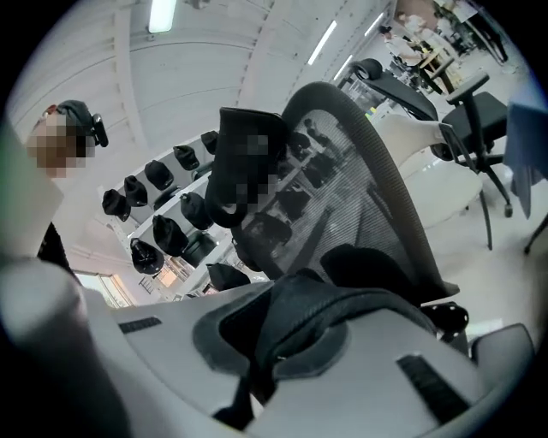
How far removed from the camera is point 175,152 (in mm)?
743

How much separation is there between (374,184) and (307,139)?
5.26 inches

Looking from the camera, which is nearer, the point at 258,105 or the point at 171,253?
the point at 171,253

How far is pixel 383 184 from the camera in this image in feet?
0.50

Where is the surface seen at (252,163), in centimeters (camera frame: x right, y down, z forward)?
(-5.5, -12.4, 27.4)

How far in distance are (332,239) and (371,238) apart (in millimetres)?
74

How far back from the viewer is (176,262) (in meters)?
0.61

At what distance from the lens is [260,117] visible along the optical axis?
0.17 m

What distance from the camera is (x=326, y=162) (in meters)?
0.20

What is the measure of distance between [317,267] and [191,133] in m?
2.58

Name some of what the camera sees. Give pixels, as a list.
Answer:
- black bag [351, 304]

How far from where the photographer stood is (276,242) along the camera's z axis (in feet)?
1.19

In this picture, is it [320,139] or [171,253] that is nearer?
[320,139]

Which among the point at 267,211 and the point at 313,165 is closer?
the point at 313,165

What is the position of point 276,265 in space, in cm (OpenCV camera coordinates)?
(0.1, 14.5, 38.9)

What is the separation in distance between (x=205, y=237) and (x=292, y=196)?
80.2cm

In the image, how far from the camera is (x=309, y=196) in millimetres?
252

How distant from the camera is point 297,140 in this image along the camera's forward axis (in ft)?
0.71
